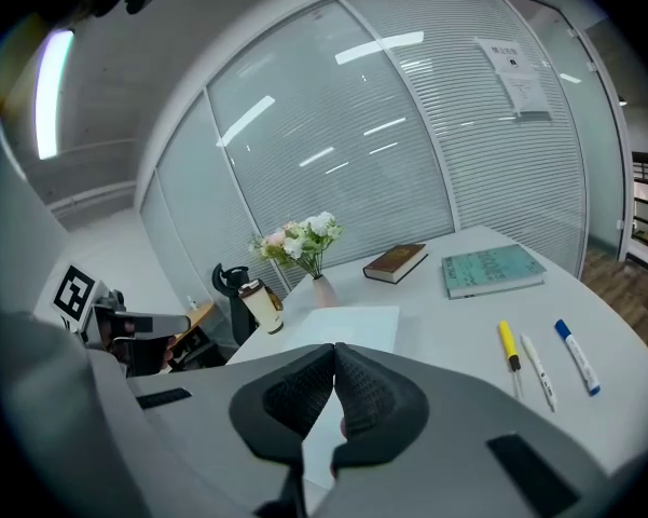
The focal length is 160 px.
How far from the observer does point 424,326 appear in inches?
12.24

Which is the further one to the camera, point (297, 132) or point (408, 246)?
point (297, 132)

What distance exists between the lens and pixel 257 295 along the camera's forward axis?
1.650 feet

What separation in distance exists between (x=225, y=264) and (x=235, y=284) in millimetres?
677

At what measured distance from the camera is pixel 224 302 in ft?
5.13

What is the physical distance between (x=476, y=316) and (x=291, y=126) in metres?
1.11

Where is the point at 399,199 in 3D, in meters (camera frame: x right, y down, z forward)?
(0.370, -0.298, 0.733)

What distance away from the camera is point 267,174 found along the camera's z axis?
90.2cm

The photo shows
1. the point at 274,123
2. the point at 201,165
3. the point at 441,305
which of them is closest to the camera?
the point at 441,305

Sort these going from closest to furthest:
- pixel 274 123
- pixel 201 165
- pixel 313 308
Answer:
pixel 313 308, pixel 274 123, pixel 201 165

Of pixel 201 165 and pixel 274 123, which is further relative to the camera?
pixel 201 165

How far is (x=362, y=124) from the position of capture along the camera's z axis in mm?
650

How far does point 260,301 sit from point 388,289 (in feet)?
1.40

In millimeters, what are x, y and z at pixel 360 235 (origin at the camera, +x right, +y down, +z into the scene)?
(199, -127, 870)

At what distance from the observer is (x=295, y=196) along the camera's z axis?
904 mm

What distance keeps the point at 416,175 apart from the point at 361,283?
0.58 m

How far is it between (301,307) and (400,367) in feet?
1.99

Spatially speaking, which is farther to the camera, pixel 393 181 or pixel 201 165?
pixel 201 165

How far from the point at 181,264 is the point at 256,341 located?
6.072 feet

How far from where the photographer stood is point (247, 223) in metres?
1.08

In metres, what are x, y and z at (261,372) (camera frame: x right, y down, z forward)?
(-0.031, 0.055, 0.067)

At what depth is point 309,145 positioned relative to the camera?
768 mm

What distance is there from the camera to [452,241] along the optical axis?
1.985 feet
